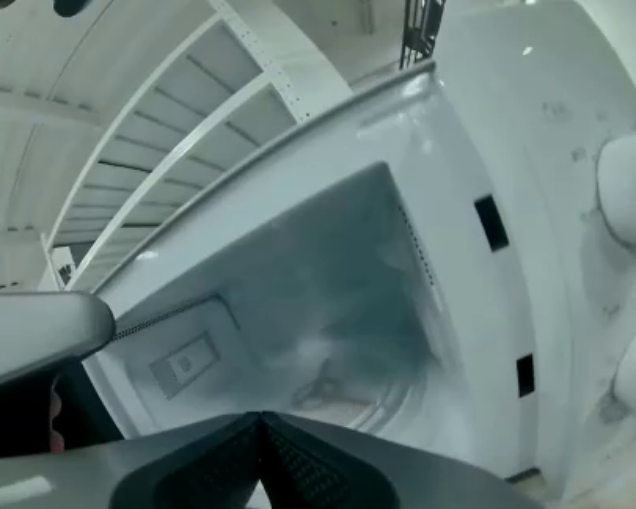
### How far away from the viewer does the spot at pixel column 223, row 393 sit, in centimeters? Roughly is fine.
30

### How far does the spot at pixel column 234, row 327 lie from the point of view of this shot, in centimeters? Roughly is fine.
38

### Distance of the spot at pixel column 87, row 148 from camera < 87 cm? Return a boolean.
False

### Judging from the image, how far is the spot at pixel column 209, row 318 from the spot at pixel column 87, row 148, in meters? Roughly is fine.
2.44

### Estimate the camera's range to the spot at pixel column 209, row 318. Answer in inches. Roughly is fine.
13

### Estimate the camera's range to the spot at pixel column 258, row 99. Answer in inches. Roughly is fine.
28

